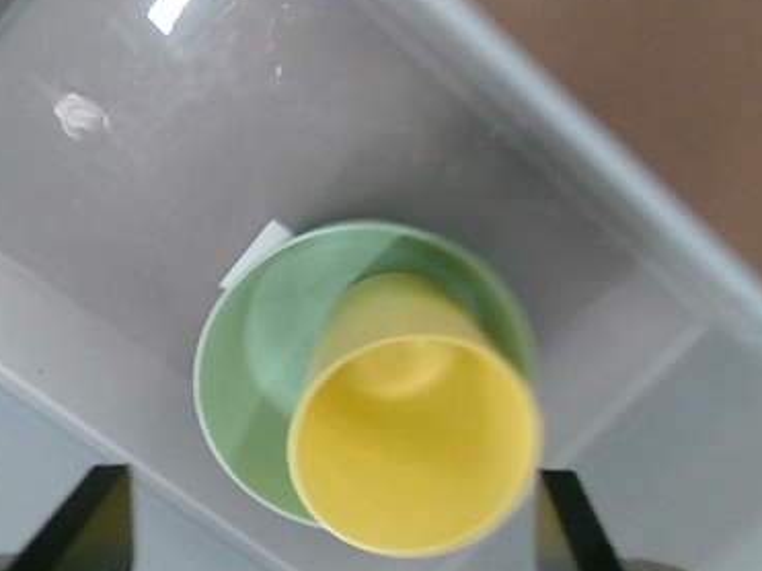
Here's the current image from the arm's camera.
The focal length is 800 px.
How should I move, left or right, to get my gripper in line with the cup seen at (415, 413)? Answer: right
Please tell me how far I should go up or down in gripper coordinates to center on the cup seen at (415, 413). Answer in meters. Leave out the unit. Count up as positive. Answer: -0.038
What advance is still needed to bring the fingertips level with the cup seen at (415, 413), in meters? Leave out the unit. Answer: 0.146
